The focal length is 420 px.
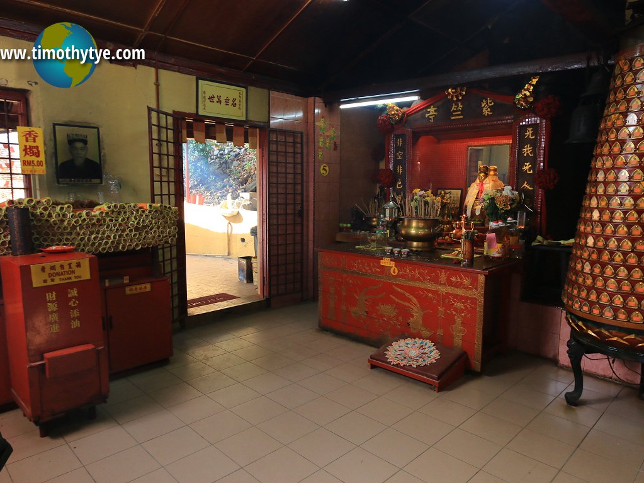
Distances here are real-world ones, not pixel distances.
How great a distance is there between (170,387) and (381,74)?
491 centimetres

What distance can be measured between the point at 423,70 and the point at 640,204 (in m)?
4.14

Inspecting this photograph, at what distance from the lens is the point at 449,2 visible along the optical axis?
492 cm

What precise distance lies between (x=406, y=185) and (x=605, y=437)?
159 inches

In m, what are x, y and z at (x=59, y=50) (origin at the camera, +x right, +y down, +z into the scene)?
(-2.43, -1.76, 3.90)

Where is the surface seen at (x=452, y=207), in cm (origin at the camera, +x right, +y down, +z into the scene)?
(189, -49, 613)

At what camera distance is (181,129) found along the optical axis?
5.00 meters

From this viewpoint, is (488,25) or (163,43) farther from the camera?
(488,25)

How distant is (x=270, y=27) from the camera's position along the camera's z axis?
474 cm

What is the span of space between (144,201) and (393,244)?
2.91 meters

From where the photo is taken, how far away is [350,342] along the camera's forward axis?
473 centimetres

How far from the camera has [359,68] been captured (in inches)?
234

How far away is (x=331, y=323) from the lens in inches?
196

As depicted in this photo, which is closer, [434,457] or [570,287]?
[434,457]

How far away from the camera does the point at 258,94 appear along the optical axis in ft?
18.6

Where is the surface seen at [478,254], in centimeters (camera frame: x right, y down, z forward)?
(166, 13, 454)

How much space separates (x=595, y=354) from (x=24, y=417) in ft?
15.6

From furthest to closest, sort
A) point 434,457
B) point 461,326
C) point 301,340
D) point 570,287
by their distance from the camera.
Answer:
point 301,340 > point 461,326 > point 570,287 > point 434,457

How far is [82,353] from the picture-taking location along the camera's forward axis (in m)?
2.93

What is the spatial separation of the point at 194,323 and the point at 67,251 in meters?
2.35

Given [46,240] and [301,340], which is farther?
[301,340]

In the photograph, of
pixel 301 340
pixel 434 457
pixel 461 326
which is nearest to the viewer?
pixel 434 457

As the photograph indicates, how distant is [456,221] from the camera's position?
5.34 meters
